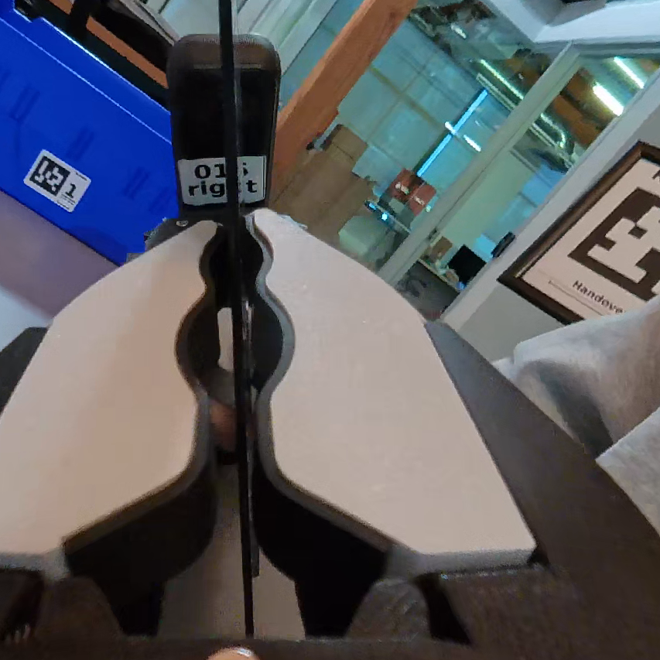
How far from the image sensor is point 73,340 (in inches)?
3.45

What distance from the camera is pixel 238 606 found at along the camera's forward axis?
0.852 feet

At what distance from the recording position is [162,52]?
1602 mm

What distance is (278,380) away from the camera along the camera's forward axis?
0.279 ft

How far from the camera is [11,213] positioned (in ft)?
1.30

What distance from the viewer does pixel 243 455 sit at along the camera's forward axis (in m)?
0.17

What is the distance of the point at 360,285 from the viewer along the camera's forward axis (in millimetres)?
104
